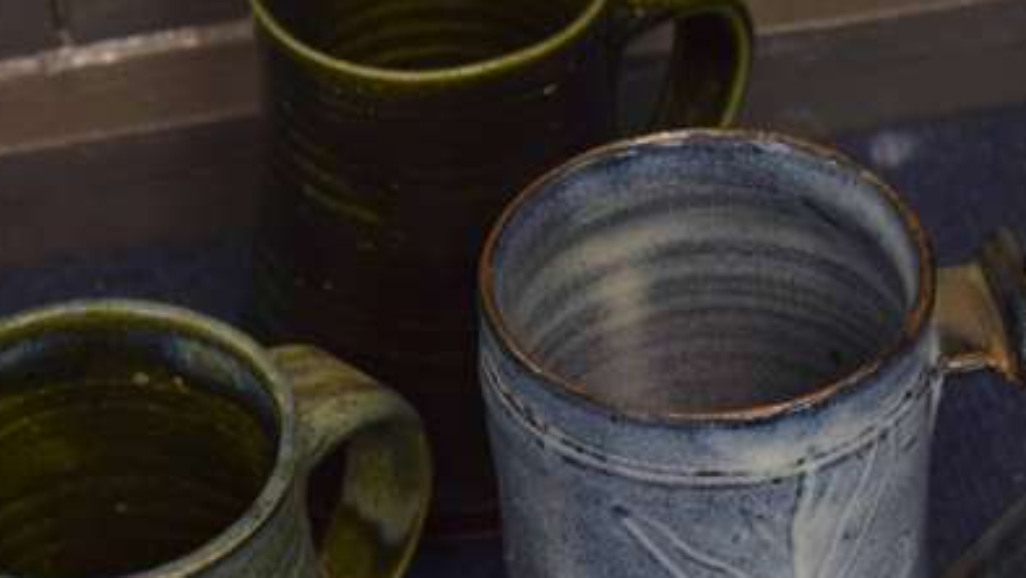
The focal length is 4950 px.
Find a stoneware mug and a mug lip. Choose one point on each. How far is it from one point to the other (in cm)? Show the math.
Stoneware mug: at (746, 532), depth ≈ 91.9 cm
Mug lip: at (712, 415), depth ≈ 90.1 cm
Gap across the image ≈ 2.3 cm
Depth gap = 91.9 − 90.1 = 1.8 cm
Total distance = √(gap across the image² + depth gap²) = √(2.3² + 1.8²) = 2.9 cm
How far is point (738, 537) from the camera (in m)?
0.920
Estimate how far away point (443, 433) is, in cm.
104.9
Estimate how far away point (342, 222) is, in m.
1.022
